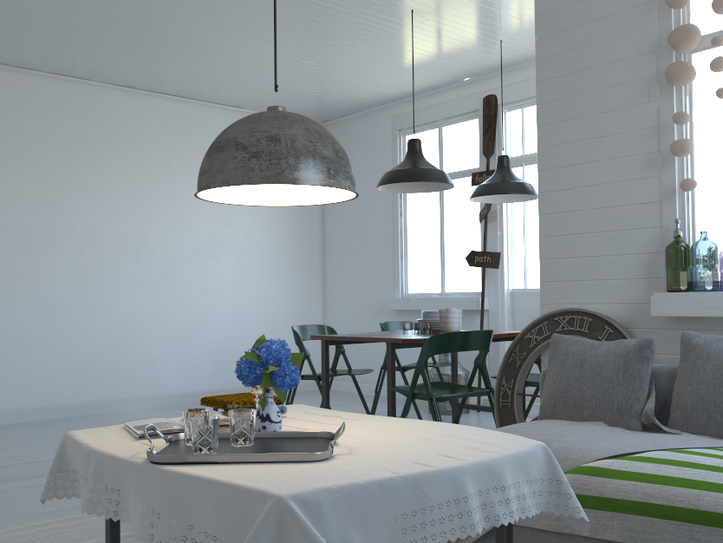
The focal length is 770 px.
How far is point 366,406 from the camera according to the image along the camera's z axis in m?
6.96

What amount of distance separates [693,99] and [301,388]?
690cm

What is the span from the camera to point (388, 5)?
648cm

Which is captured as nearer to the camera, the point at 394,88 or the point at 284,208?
the point at 394,88

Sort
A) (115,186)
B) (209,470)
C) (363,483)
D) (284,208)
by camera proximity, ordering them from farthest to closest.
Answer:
1. (284,208)
2. (115,186)
3. (209,470)
4. (363,483)

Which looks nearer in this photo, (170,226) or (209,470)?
(209,470)

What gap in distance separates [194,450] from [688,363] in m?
2.59

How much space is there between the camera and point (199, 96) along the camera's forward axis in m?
9.23

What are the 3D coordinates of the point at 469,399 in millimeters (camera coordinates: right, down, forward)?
(1205, 1428, 8565)

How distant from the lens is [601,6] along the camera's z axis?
480 centimetres

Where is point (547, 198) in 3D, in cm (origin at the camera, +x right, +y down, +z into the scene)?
(123, -48, 507)

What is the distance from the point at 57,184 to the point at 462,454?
22.9 feet

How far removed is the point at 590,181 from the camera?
4833 millimetres

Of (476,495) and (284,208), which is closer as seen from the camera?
(476,495)

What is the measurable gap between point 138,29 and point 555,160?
13.3 feet

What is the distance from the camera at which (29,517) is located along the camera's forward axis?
4330 mm

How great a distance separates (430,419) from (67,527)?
427cm

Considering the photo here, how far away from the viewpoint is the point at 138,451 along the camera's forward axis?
255cm

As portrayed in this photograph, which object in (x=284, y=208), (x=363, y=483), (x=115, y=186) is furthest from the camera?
(x=284, y=208)

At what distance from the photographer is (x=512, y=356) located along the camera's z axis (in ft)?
16.9

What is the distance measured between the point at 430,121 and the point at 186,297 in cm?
358

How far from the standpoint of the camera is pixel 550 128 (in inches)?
199

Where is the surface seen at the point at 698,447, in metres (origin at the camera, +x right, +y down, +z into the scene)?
(1.45, 0.76, 3.30)
